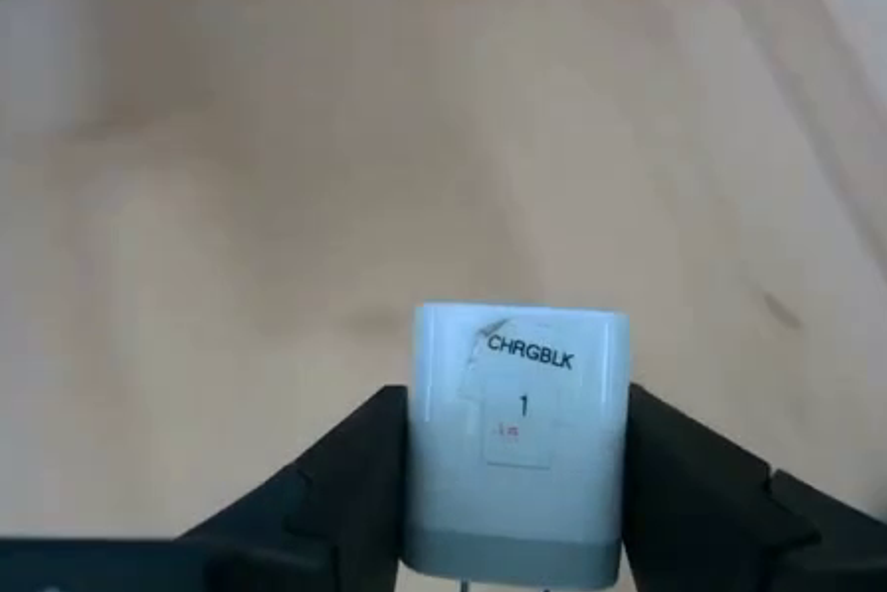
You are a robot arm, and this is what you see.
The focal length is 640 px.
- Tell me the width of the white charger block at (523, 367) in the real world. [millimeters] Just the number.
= 29
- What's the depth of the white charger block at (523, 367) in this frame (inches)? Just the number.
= 3.4
